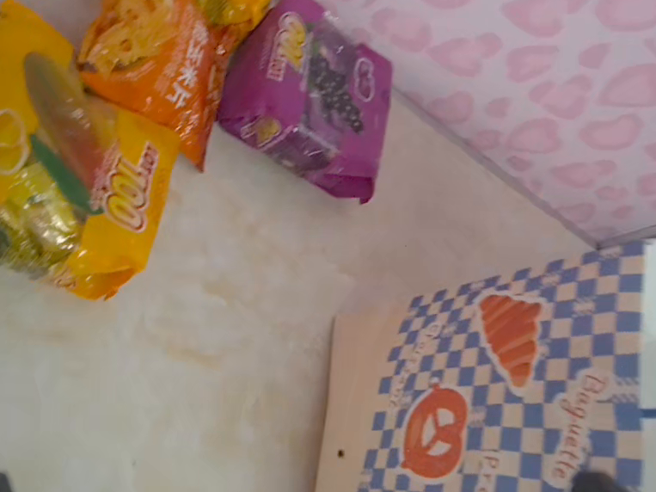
If you extend the line from the purple packet at (x=306, y=84) through the big yellow packet at (x=31, y=174) beyond the big yellow packet at (x=31, y=174), does it keep heading left or right horizontally?
Left.
If a cover slid in from the right edge of the image, would the big yellow packet at (x=31, y=174) be hidden before or after the purple packet at (x=306, y=84)?
After.
If the camera faces along -z, as in OpenGL, which would have the smaller z coordinate, the big yellow packet at (x=31, y=174) or the purple packet at (x=306, y=84)?
The purple packet.
Using a heat-style depth colormap where near is light and far is dark, would the purple packet at (x=306, y=84) or the big yellow packet at (x=31, y=174) be the darker patch? Answer the purple packet at (x=306, y=84) or the big yellow packet at (x=31, y=174).
The purple packet.
